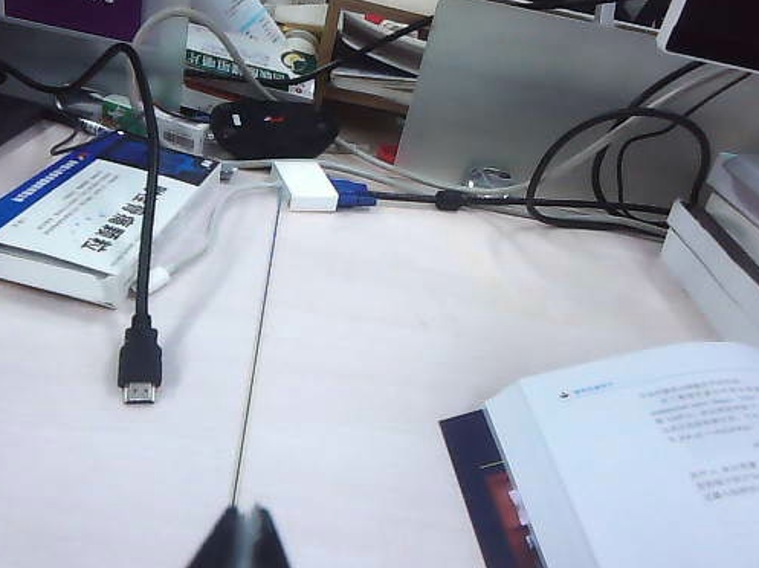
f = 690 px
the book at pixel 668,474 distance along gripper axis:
14.4cm
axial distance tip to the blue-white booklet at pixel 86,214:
31.9cm
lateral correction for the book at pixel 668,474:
right: 15.4cm
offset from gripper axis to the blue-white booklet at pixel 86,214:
left: 13.4cm, down: 10.6cm
